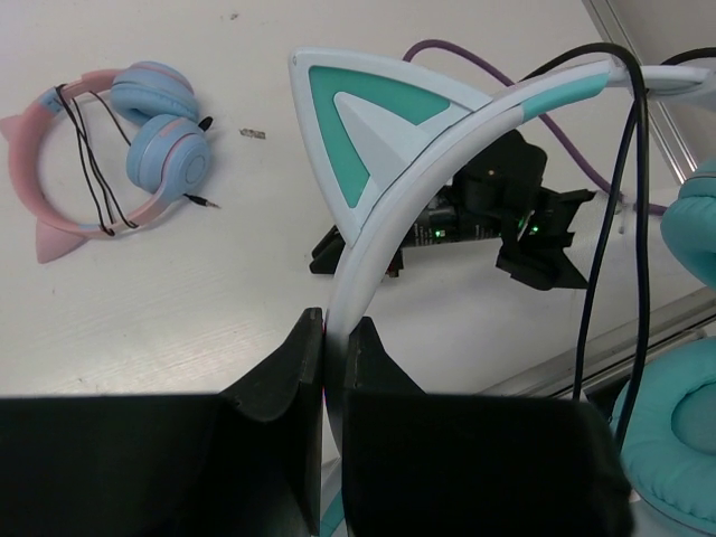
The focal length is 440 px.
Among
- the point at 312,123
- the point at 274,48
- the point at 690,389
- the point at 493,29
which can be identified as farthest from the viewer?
the point at 493,29

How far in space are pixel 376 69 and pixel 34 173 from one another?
50.6 cm

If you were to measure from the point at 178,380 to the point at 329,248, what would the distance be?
0.210 meters

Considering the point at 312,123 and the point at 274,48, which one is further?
the point at 274,48

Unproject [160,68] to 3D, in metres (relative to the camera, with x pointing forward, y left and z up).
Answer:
(0.453, 0.205, 0.212)

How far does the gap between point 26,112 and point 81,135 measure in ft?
0.169

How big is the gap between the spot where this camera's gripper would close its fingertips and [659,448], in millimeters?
122

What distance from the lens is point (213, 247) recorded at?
49.4 centimetres

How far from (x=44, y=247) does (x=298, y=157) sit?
29.0 cm

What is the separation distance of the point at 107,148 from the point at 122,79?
87 mm

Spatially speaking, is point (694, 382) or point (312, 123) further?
point (694, 382)

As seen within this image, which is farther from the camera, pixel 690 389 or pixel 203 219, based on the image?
pixel 203 219

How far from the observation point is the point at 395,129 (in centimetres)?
11.4

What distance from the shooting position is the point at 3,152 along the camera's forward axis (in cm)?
47.3

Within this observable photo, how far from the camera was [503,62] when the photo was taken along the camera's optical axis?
2.040ft

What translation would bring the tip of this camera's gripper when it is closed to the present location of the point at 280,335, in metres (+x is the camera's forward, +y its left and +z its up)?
(0.336, 0.080, -0.052)

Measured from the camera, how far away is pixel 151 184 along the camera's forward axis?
44.4cm

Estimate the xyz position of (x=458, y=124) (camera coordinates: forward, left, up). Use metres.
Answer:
(0.114, -0.026, 0.038)

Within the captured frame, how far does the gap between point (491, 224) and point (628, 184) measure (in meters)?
0.342

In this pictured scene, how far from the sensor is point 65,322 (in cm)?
45.0

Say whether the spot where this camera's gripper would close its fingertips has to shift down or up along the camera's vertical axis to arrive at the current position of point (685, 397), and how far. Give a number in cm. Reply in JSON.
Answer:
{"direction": "down", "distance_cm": 3.1}

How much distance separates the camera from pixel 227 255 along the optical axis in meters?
0.495

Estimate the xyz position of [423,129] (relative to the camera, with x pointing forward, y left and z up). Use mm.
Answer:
(114, -17, 37)

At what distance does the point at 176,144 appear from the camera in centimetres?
43.5

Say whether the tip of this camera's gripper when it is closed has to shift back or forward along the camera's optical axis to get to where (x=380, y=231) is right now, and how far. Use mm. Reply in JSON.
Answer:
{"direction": "back", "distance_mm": 31}

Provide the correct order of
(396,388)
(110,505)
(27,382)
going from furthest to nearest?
(27,382)
(396,388)
(110,505)

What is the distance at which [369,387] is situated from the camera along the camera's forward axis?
81 mm
